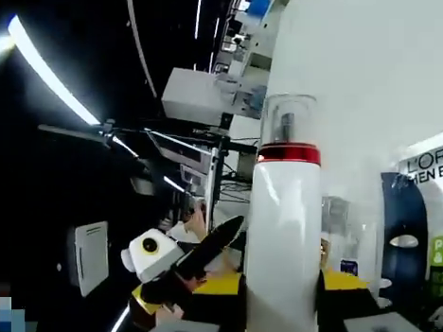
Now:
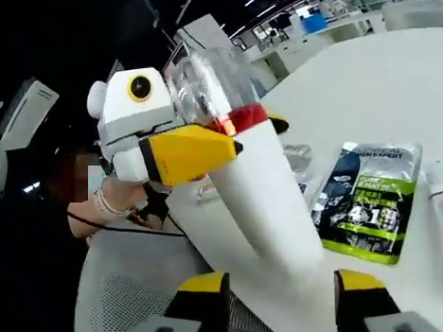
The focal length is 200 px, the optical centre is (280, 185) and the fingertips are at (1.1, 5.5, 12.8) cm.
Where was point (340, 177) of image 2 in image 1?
[400, 238]
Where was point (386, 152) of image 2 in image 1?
out of view
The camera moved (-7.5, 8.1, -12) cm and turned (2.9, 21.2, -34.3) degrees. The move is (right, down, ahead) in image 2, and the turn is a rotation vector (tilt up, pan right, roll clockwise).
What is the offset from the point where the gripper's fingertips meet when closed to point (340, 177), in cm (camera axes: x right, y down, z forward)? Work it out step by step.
Same point in image 1: (400, 238)
Lens distortion: too large to triangulate
Depth ≈ 24.9 cm
Right of the camera = (x − centre x) × depth ÷ focal length = (340 − 280) × 24.9 ÷ 200 = 7.5 cm
Down from the camera = (y − centre y) × depth ÷ focal length = (177 − 185) × 24.9 ÷ 200 = -1.0 cm
Offset = (right, down, depth) − fingertips = (7.5, -1.0, 24.9) − (1.1, 5.5, 12.8) = (6.4, -6.5, 12.1) cm
Between the fingers? no
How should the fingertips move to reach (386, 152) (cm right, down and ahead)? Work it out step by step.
Same point in image 1: out of view, so can't triangulate
Depth ≈ 22.9 cm
Right of the camera ≈ 13.6 cm
Down from the camera ≈ -4.2 cm
Offset = (right, down, depth) − fingertips = (13.6, -4.2, 22.9) − (1.1, 5.5, 12.8) = (12.5, -9.7, 10.1) cm
Between the fingers? no
